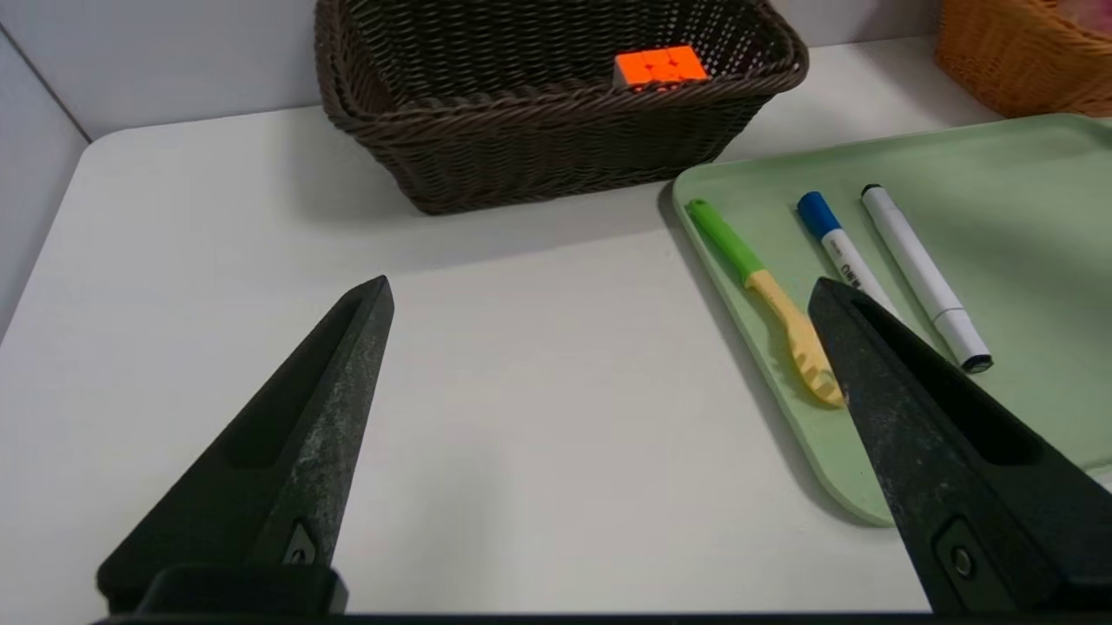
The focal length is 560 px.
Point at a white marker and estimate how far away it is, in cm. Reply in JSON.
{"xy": [940, 302], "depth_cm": 32.6}
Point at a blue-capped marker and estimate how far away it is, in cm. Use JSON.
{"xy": [817, 215], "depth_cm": 37.3}
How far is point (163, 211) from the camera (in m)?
0.40
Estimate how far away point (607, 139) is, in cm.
34.9
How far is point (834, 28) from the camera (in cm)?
53.6
